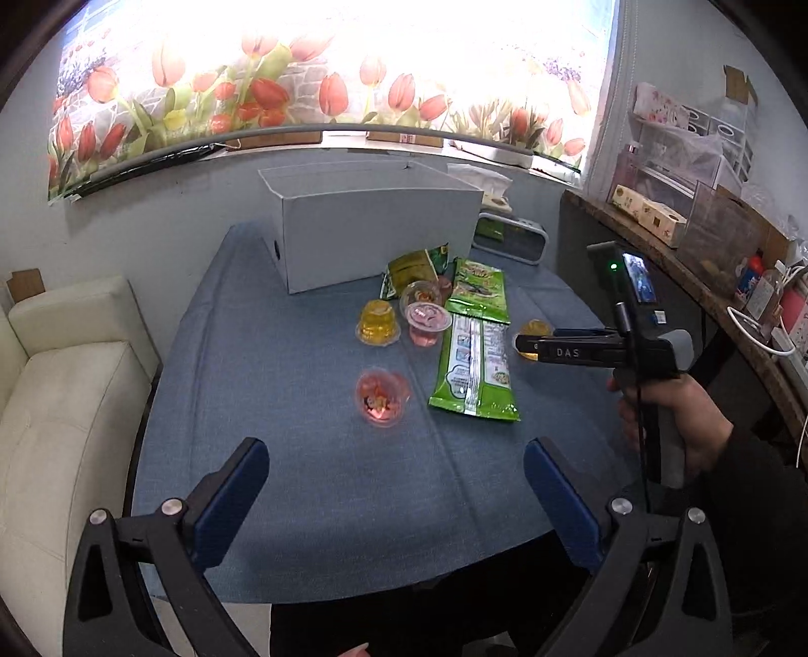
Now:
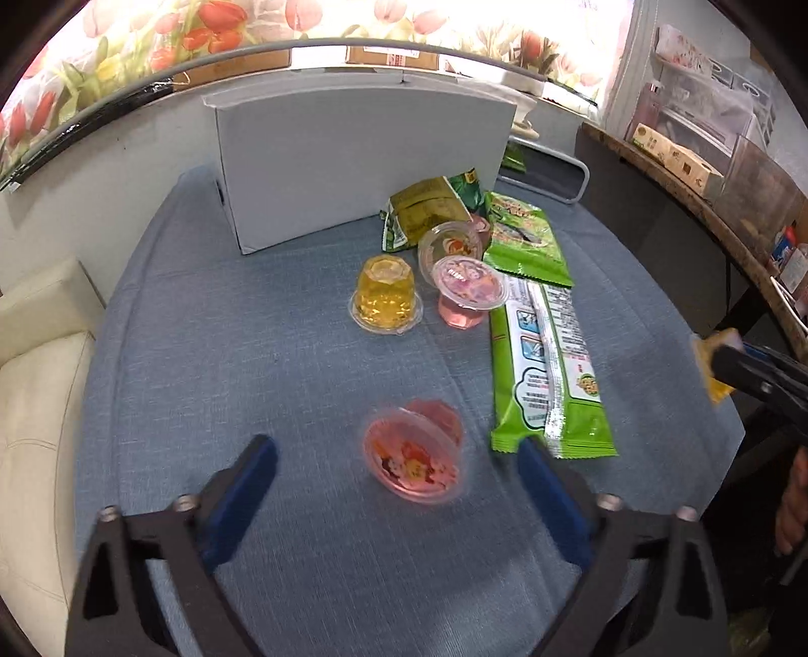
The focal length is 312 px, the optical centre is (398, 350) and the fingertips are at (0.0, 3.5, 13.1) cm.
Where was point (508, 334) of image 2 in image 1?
[449, 348]
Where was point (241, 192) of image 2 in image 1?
[295, 253]
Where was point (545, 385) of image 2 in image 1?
[467, 374]
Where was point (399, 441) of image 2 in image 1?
[373, 385]
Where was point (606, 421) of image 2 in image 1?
[512, 400]
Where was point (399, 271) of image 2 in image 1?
[385, 309]
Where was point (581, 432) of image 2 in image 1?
[490, 403]
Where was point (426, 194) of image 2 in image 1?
[410, 262]
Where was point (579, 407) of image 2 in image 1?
[490, 389]
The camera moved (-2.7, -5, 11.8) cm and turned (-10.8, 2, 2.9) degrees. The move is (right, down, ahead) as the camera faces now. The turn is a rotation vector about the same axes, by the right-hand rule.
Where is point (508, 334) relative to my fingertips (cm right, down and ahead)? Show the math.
Same point in image 1: (449, 348)
Lens distortion: small
With the camera's turn undone = (449, 348) rotated by (10.8, -2, -2.9) degrees = (437, 286)
Shift in x = 437 - 508 = -71 px
Pixels from centre = 437 - 398 = 39 px
Depth = (focal length * move right - pixels from centre * move ahead) / shift = (312 * (-2.7) - 39 * 11.8) / (-71) = (-842.4 - 460.2) / (-71) = -1302.6 / (-71) = 18.3 cm
Right of the camera ≈ 6.7 cm
Down from the camera ≈ -1.0 cm
Offset = (right, down, depth) - fingertips = (6.7, -1.0, 18.3) - (0.0, 3.5, 13.1) = (6.7, -4.5, 5.2) cm
Would closing now pinch that exact spot? no
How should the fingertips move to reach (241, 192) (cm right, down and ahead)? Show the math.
Same point in image 1: (295, 253)
Lens distortion: too large to triangulate
Depth ≈ 17.1 cm
Right of the camera ≈ -10.7 cm
Down from the camera ≈ -10.7 cm
Offset = (right, down, depth) - fingertips = (-10.7, -10.7, 17.1) - (0.0, 3.5, 13.1) = (-10.7, -14.2, 4.0) cm
Would closing now pinch that exact spot? no
